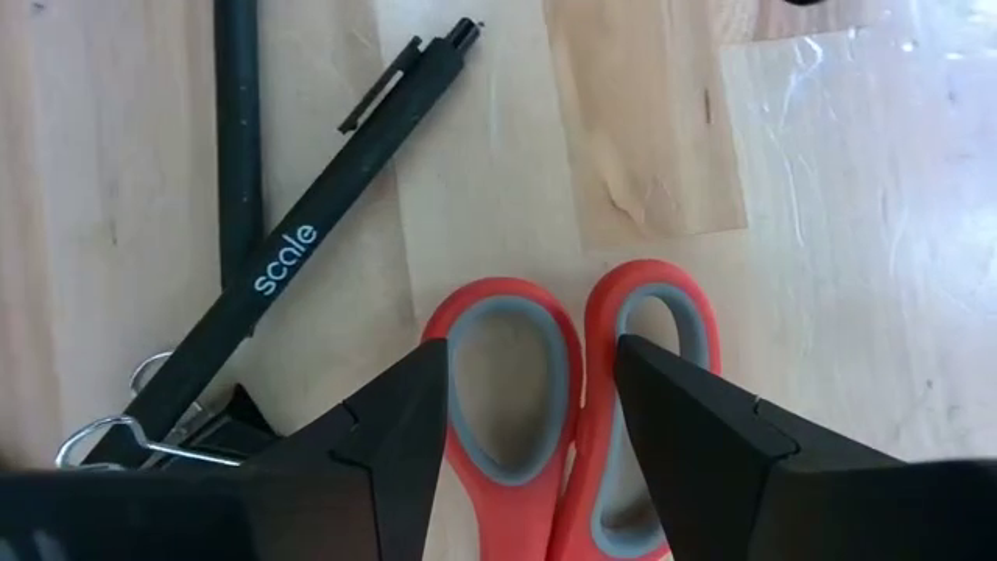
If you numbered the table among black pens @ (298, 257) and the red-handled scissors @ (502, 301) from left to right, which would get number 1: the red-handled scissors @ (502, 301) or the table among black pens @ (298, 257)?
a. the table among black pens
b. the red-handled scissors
a

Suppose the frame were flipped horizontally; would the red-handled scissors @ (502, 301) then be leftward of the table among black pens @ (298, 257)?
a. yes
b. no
a

